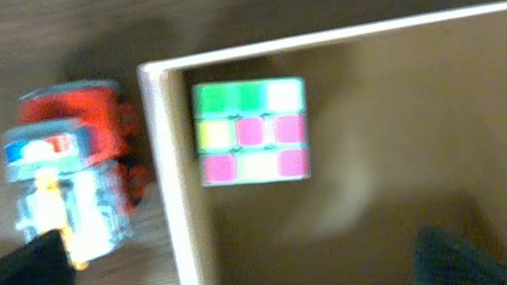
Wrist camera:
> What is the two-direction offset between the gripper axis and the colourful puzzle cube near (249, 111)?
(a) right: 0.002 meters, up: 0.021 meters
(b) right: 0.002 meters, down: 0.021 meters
b
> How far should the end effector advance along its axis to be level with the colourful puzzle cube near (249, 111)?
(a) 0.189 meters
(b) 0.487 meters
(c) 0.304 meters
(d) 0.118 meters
d
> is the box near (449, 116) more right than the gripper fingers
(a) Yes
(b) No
a
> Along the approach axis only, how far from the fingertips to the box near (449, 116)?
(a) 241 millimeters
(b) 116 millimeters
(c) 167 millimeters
c
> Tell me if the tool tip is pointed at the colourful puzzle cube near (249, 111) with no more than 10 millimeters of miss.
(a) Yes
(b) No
b
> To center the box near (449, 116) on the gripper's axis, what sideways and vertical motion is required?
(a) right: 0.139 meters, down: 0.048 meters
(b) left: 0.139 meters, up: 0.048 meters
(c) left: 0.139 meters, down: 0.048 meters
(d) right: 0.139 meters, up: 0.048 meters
a
